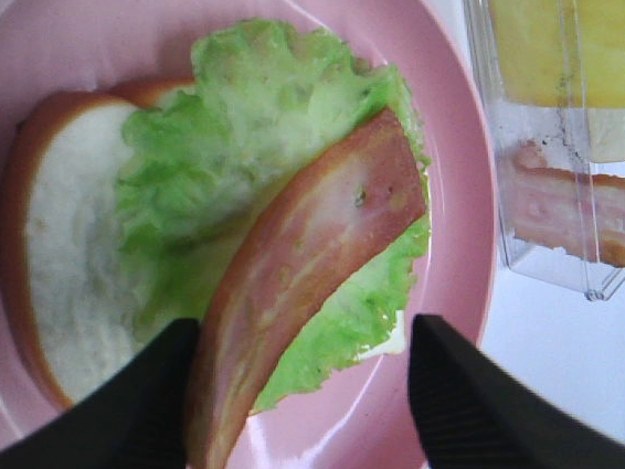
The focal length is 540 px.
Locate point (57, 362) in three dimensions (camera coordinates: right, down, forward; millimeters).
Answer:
(-59, 30, 129)

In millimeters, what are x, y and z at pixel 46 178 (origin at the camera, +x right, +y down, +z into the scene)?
(-61, -13, 124)

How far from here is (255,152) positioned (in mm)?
153

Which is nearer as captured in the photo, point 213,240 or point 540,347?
point 213,240

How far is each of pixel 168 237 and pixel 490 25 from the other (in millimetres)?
196

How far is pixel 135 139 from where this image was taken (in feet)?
0.434

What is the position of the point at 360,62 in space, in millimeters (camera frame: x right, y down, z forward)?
(16, -58, 181)

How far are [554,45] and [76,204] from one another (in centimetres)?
20.3

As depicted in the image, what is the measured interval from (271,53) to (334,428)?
0.479 ft

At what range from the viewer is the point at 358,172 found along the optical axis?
0.543 feet

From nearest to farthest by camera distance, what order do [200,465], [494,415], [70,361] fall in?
[494,415] → [200,465] → [70,361]

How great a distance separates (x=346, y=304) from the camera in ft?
0.611

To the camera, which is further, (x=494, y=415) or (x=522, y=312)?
(x=522, y=312)

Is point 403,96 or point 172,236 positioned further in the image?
point 403,96

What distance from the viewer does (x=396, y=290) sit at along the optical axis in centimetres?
20.1

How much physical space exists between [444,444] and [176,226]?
8.1 centimetres

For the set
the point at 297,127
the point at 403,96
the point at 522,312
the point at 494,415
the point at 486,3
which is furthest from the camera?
the point at 522,312

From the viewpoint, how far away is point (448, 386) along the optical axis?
0.098 m

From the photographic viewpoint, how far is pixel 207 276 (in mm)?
142

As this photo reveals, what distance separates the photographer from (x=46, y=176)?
4.89 inches

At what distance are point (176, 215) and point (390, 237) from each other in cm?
7.2

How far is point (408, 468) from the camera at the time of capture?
219 millimetres
